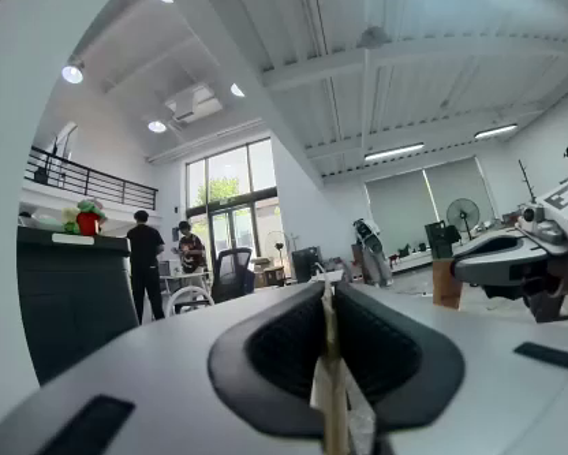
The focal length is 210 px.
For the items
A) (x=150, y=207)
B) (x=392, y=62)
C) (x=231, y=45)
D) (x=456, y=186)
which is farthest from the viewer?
(x=150, y=207)

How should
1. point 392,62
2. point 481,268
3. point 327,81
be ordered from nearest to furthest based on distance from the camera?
point 481,268 → point 392,62 → point 327,81

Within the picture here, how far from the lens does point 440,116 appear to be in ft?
8.547

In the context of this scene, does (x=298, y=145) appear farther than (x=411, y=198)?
No

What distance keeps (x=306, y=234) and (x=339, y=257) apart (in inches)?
41.03

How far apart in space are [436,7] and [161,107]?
23.576ft

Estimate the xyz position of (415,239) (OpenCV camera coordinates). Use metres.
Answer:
(3.328, 0.432, 4.655)

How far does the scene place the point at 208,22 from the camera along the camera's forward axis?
91.5 cm

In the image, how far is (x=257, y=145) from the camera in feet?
19.924

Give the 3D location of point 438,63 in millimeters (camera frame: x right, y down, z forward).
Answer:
(1722, -1835, 1444)

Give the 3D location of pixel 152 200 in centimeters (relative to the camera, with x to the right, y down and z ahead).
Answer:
(-461.1, -78.5, 681.8)

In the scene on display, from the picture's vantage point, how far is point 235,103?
5.401 m

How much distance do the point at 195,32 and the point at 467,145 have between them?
6.610 metres

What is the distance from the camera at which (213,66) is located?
166.93 inches

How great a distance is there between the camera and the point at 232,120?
219.15 inches

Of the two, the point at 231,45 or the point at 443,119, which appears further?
the point at 443,119

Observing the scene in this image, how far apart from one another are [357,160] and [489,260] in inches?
189.72

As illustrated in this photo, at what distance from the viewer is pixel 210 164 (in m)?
6.599

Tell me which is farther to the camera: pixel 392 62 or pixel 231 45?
pixel 392 62

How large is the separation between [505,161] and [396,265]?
458.0cm

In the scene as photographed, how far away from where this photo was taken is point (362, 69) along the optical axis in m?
1.465

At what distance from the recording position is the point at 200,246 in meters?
3.724

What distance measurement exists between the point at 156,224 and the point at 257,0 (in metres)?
7.238
